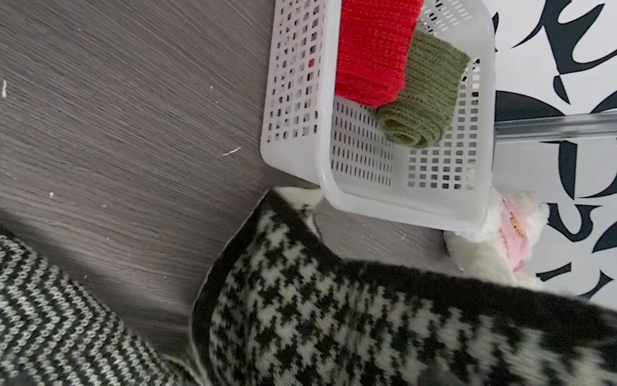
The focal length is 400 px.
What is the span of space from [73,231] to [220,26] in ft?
0.68

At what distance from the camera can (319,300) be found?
10.20 inches

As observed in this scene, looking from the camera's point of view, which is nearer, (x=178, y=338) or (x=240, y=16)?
(x=178, y=338)

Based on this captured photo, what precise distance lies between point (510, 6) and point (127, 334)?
0.69 m

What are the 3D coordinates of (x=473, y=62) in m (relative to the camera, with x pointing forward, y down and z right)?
(0.570, -0.159, 0.203)

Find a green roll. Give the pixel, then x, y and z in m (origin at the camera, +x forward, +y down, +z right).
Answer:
(422, 93), at (0.500, -0.109, 0.124)

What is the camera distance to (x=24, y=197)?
0.22 meters

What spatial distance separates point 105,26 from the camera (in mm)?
258

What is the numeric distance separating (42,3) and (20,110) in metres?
0.07

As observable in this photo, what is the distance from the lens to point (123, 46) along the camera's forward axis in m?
0.27

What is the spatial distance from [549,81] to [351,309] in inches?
29.59

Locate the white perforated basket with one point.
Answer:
(385, 193)

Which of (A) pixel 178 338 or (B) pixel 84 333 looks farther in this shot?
(A) pixel 178 338

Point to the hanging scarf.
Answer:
(323,354)

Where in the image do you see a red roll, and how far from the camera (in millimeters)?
(376, 31), 403 millimeters

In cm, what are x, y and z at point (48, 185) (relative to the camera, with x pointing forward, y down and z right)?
(23.1, -0.4, -16.8)

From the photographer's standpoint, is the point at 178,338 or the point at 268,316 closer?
the point at 268,316

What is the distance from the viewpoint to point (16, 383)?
8.1cm

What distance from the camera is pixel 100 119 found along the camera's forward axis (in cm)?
25.8

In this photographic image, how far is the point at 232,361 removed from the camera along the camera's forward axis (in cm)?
28.7

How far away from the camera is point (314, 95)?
31.3 cm
